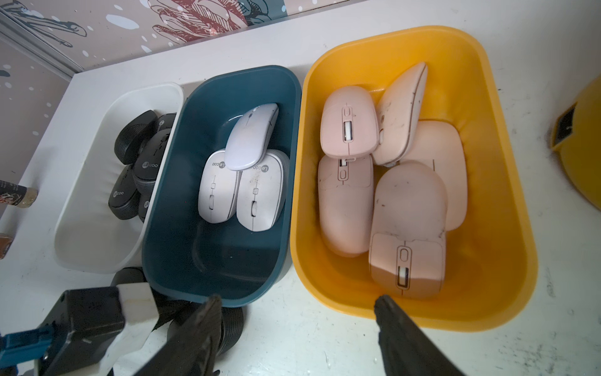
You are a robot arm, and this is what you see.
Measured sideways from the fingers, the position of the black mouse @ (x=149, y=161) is 196 mm left.
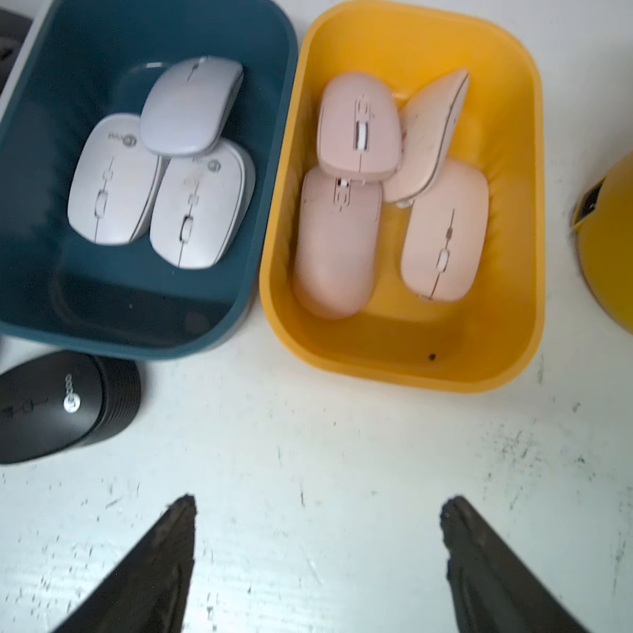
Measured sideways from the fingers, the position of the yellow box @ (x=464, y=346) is 103 mm right.
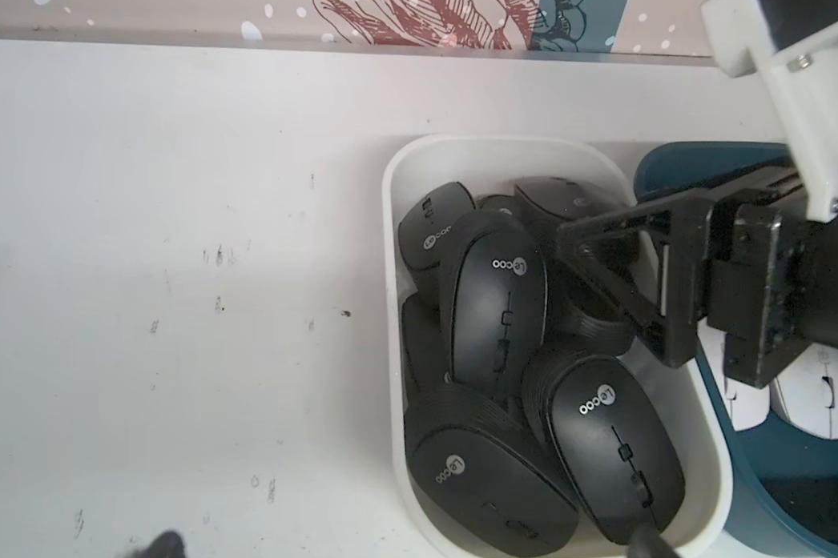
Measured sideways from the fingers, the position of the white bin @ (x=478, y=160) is 54 mm right.
